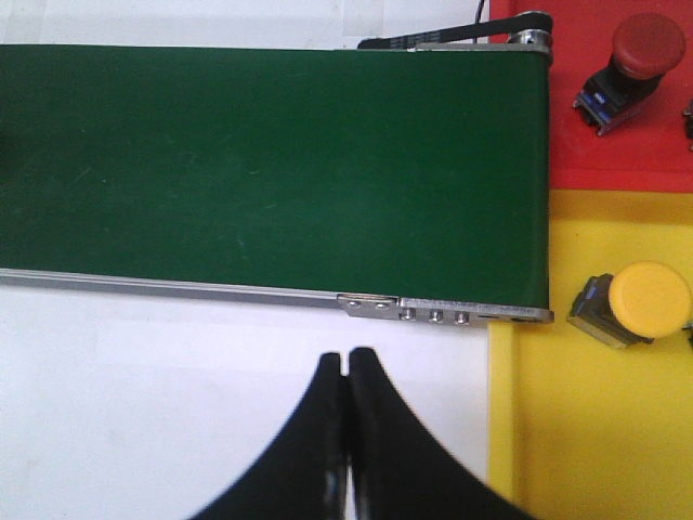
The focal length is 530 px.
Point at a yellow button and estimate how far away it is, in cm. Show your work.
Location: (651, 298)
Opposite edges: (633, 265), (668, 333)
Span in pixels = √((668 − 633)² + (333 − 265)²) = 76 px
Physical span ≈ 3.6 cm
Depth = focal length × physical span / span in pixels = 530 × 3.6 / 76 = 25.1 cm
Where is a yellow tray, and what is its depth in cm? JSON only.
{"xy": [590, 438], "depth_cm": 31.7}
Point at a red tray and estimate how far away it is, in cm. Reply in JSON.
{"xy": [645, 156], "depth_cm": 35.7}
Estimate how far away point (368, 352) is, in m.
0.11
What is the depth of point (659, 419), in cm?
31.6
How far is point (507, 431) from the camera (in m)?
0.30
